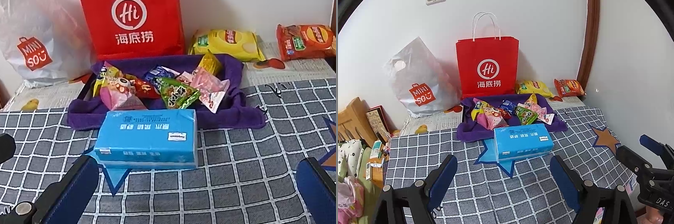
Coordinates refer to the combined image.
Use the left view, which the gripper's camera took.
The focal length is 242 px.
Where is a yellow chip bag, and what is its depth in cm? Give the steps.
Pixel: (226, 42)
Edges: (195, 38), (261, 48)
Apparent span = sqrt((261 - 195)**2 + (48 - 38)**2) = 67 px
Real span ~ 17.1 cm
Depth = focal length * real span / apparent span = 242 * 17.1 / 67 = 61.8 cm
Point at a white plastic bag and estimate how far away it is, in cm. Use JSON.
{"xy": [32, 35], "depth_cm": 47.2}
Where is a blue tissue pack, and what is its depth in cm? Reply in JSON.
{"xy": [150, 142], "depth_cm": 34.0}
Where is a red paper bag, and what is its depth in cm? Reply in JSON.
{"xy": [131, 7], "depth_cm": 50.8}
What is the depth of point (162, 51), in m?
0.576
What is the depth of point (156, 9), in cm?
51.1
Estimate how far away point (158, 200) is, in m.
0.321
